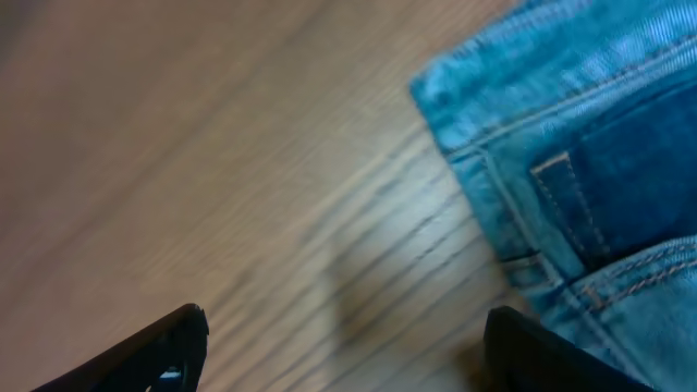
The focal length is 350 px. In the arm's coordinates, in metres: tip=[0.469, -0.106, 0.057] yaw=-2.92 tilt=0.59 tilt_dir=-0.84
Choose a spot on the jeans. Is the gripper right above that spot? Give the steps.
Jeans: at (610, 163)
Spot straight below the gripper: (390, 285)
Gap right in the picture: about 0.080 m
Gap up in the picture: about 0.047 m
Picture right, in the arm's axes = (cos(yaw), sin(yaw)) = (cos(-2.92), sin(-2.92)) = (-0.976, -0.220)
Picture up, in the arm's axes = (-sin(yaw), cos(yaw)) = (0.220, -0.976)
Move = gap right * picture right + gap up * picture up = 0.080 * (-0.976, -0.220) + 0.047 * (0.220, -0.976) = (-0.068, -0.063) m
Goal = tip + move = (0.469, -0.106) + (-0.068, -0.063) = (0.401, -0.169) m
Length of the move = sqrt((-0.068)^2 + (-0.063)^2) = 0.093 m
Lined up (within 0.02 m)? 0.093 >= 0.02, so no
